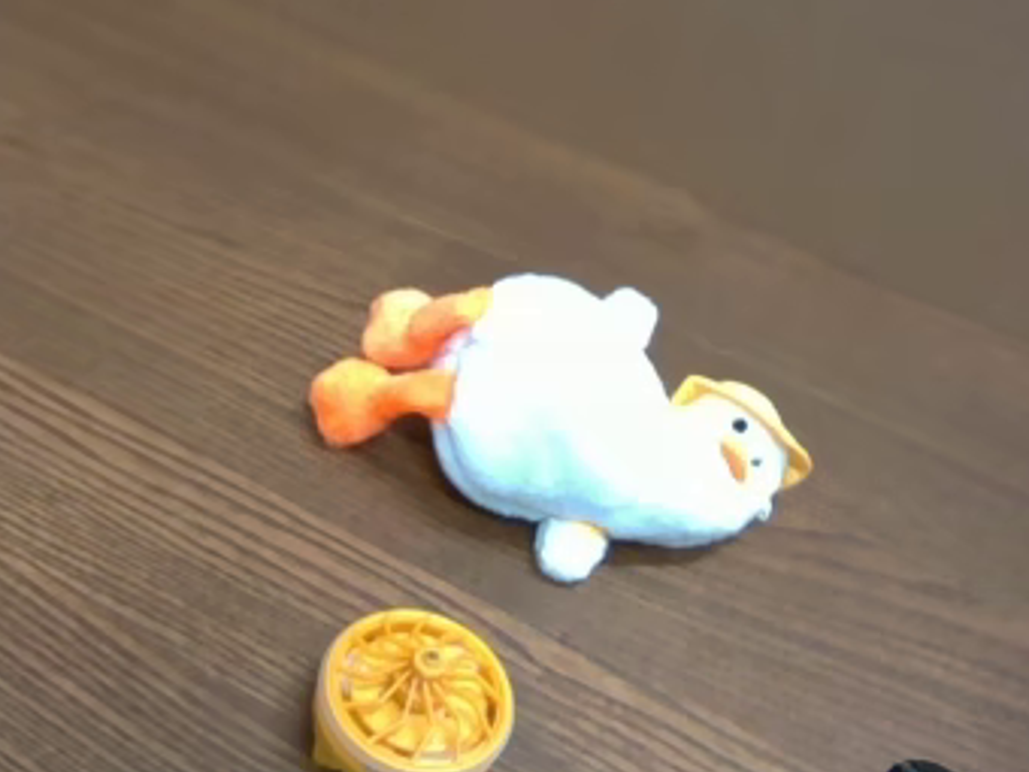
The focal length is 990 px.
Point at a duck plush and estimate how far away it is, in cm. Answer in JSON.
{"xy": [600, 458], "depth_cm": 31.0}
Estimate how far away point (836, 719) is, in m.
0.314
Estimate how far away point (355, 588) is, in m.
0.305
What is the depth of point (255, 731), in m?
0.260
